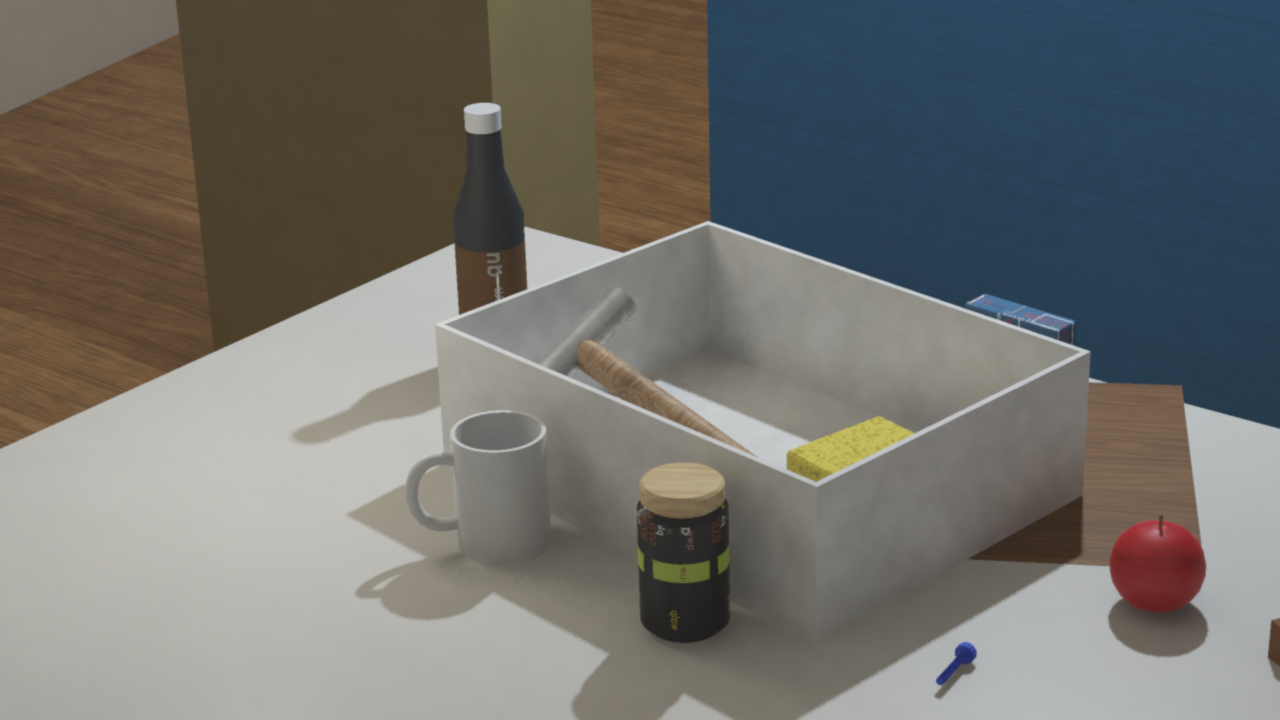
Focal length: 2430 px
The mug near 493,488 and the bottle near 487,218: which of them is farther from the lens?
The bottle.
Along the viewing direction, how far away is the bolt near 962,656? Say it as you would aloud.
One hundred sixty-three centimetres.
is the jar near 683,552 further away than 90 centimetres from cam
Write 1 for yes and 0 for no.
1
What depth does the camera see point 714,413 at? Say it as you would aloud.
One hundred ninety-nine centimetres.
